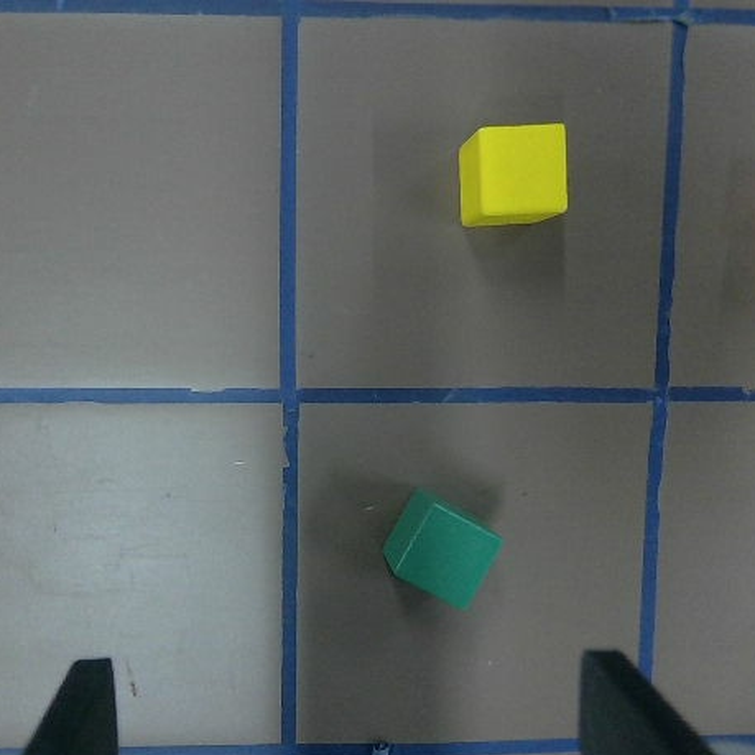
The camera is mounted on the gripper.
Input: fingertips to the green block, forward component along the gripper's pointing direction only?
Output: Approx. 28.5 centimetres.
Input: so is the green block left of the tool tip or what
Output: No.
